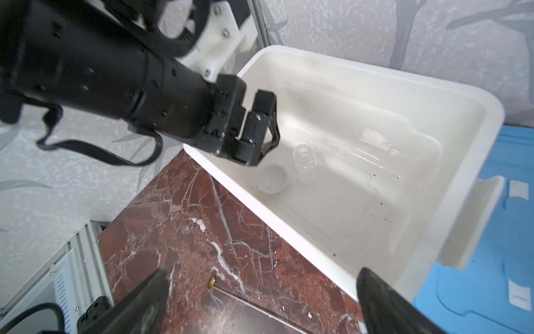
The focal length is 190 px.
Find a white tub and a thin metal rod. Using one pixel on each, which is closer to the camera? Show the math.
White tub: at (399, 132), depth ≈ 28.3 cm
Thin metal rod: at (267, 313), depth ≈ 31.2 cm
Depths: 28.3 < 31.2
Closer to the camera: white tub
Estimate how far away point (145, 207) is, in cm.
49.9
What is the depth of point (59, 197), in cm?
46.4
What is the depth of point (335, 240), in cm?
32.7
